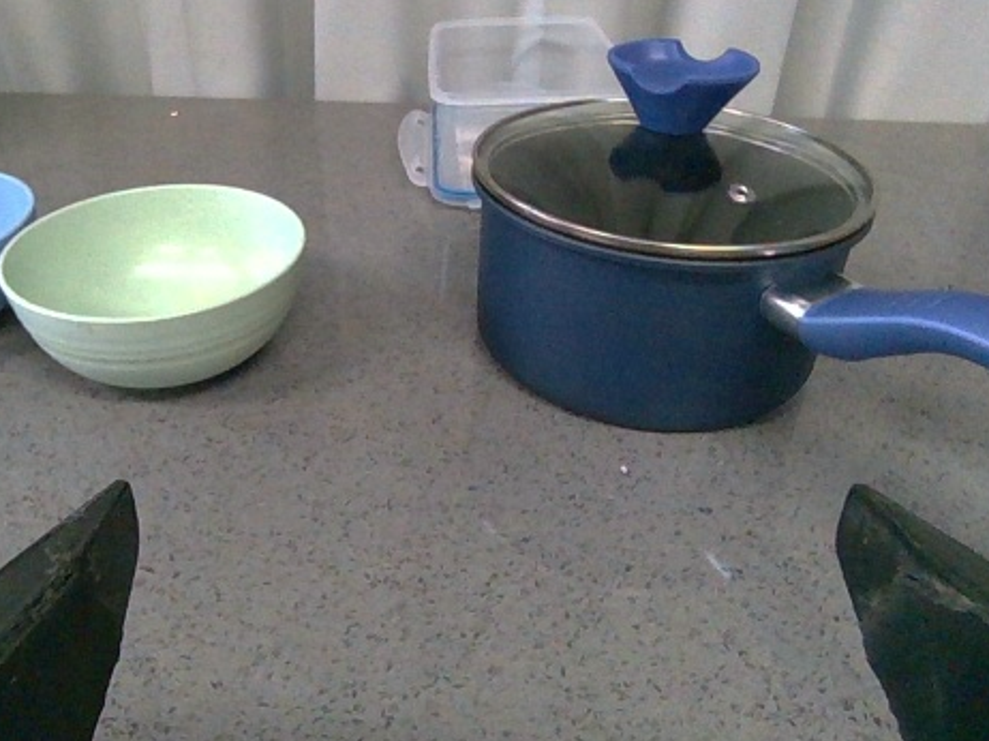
Q: To centre the green bowl located at [155, 279] in the frame, would a left or right pan of the camera help?
A: left
Q: Would the NumPy slice img[:, :img.shape[1] // 2] include the part of the dark blue lidded pot located at [677, 264]?
A: no
